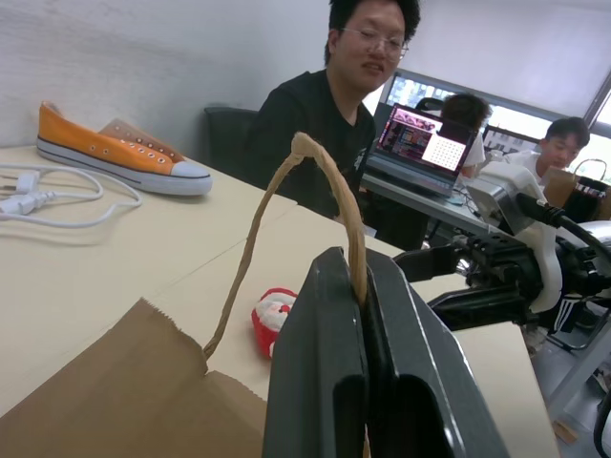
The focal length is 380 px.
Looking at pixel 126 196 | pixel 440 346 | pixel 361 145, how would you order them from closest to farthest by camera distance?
pixel 440 346 < pixel 126 196 < pixel 361 145

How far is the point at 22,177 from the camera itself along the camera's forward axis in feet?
1.550

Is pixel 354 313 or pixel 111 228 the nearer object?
pixel 354 313

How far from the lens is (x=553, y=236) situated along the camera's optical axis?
0.801 ft

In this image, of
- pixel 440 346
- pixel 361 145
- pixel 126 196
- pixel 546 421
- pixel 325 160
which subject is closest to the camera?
pixel 440 346

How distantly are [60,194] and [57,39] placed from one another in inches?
15.04

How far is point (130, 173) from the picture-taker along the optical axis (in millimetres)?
594

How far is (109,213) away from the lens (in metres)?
0.463

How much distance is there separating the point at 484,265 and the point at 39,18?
2.648 feet

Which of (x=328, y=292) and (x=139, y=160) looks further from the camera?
(x=139, y=160)

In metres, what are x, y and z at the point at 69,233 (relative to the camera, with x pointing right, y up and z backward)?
(-0.265, -0.003, -0.424)

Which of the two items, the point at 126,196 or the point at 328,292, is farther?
the point at 126,196

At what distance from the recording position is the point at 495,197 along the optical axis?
0.778 feet

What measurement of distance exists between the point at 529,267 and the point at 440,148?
1.184m

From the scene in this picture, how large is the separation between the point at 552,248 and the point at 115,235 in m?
0.440

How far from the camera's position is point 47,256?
1.249ft

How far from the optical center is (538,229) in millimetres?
245

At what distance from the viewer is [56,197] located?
19.48 inches

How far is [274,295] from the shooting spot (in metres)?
0.382

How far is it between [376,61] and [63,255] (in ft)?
2.546

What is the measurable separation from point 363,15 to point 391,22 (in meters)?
0.067

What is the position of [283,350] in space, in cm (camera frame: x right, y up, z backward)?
(-0.4, -2.1, -6.5)

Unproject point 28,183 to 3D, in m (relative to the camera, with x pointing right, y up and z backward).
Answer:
(-0.341, 0.058, -0.463)
